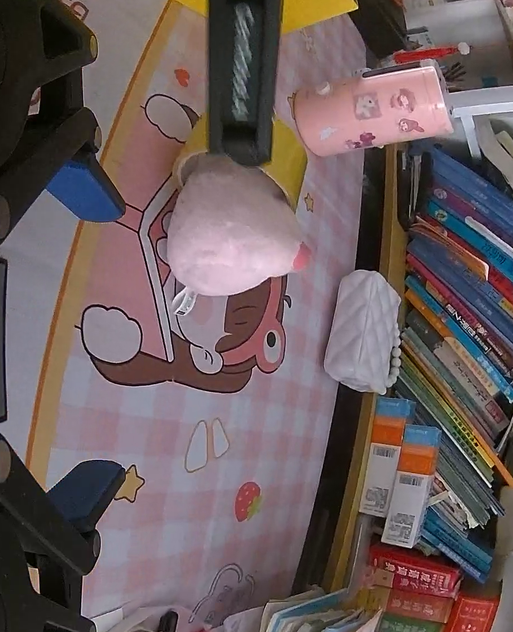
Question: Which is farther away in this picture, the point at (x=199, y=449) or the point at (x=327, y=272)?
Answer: I'd go with the point at (x=327, y=272).

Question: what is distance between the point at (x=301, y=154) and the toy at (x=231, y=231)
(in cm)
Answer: About 8.0 cm.

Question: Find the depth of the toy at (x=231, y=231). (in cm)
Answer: Looks like 22.9 cm.

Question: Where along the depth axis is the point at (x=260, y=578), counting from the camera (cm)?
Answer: I'd say 36.3 cm.

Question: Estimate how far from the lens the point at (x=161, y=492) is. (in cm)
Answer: 26.4 cm from the camera.

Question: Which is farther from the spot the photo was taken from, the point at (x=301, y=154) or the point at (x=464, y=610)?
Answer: That would be the point at (x=464, y=610).

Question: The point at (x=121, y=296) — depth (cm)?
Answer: The depth is 24.2 cm.

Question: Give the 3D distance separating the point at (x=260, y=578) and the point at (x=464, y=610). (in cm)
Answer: Around 29.4 cm, point to point.

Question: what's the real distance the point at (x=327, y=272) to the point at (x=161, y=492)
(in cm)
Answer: I get 29.6 cm.

